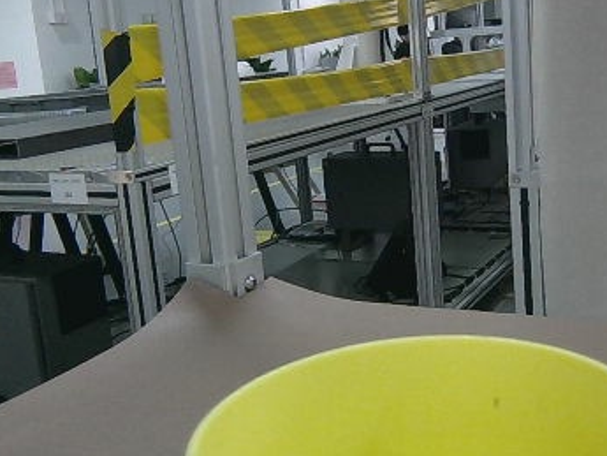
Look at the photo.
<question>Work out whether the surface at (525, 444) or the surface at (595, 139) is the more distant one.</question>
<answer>The surface at (595, 139) is more distant.</answer>
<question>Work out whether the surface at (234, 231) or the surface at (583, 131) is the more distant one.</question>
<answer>The surface at (583, 131) is more distant.</answer>
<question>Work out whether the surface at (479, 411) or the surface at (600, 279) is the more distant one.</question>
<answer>The surface at (600, 279) is more distant.</answer>
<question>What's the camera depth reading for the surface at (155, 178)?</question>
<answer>I'd say 137.1 centimeters.</answer>
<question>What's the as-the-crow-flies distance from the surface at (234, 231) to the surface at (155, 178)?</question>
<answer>approx 91.1 centimeters</answer>
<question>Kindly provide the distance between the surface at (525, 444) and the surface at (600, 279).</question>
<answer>I'd say 87.0 centimeters.</answer>
